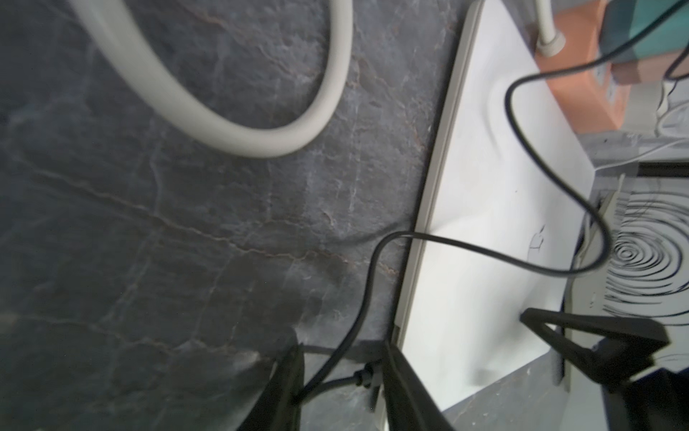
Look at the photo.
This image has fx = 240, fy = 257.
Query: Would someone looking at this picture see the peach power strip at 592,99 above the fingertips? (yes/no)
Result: Yes.
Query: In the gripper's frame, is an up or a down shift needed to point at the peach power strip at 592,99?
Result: up
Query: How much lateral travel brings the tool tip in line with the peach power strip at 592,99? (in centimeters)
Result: right 19
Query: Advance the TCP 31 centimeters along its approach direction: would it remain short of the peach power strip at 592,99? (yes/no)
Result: No.
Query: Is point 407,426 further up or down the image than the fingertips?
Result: Down.
